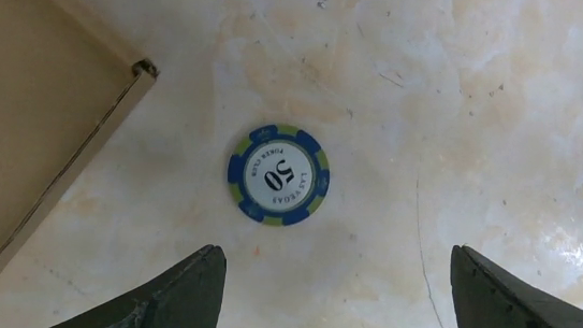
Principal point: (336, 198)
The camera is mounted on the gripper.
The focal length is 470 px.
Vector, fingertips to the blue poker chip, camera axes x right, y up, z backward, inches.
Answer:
(-0.9, 1.3, -1.3)
